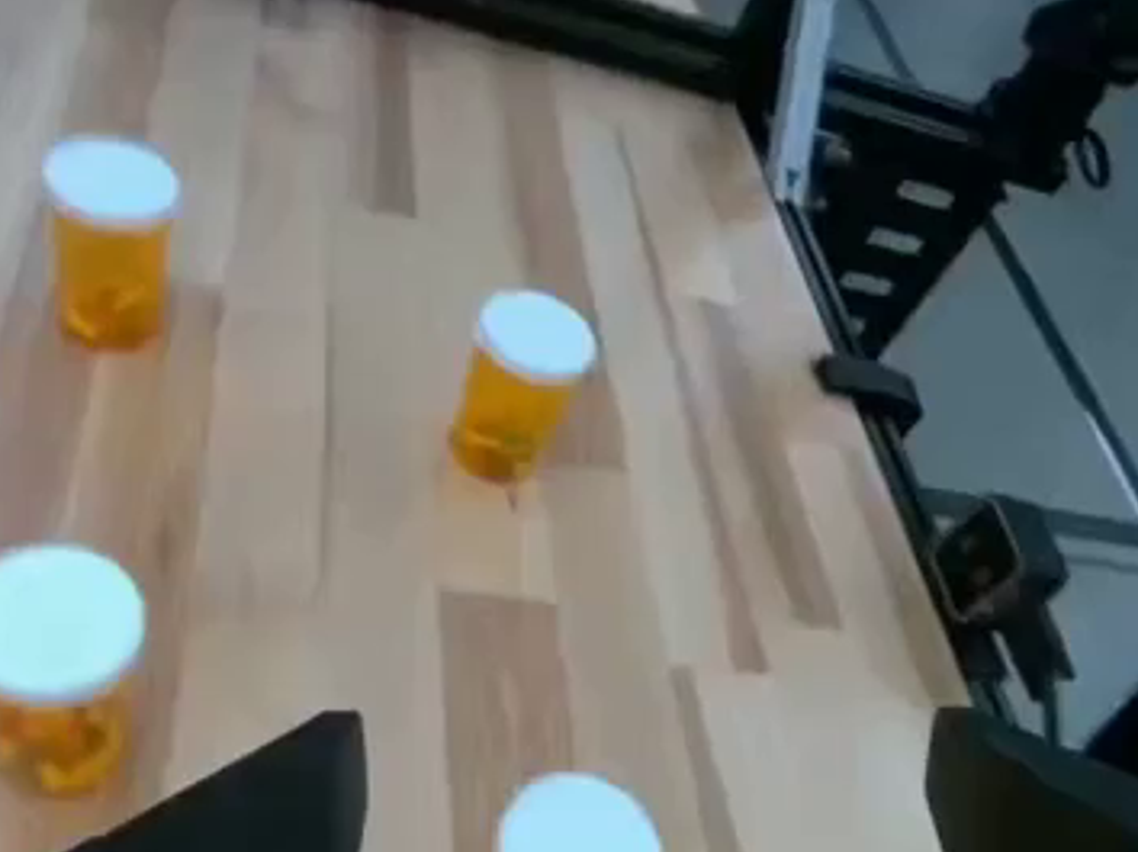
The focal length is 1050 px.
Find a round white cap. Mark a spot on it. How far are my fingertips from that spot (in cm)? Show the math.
Where the fingertips would meet: at (660, 757), depth ≈ 11.0 cm
Round white cap: at (538, 339), depth ≈ 39.1 cm
Ahead = object depth - fingertip depth = 39.1 - 11.0 = 28.1 cm
Right of the fingertips ≈ -2.0 cm
Down from the fingertips ≈ -10.7 cm
Straight-line distance = √(ahead² + right² + down²) = √(28.1² + (-2.0)² + (-10.7)²) = 30.1 cm
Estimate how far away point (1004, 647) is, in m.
0.45
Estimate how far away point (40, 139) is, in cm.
46.5
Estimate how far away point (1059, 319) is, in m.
2.47
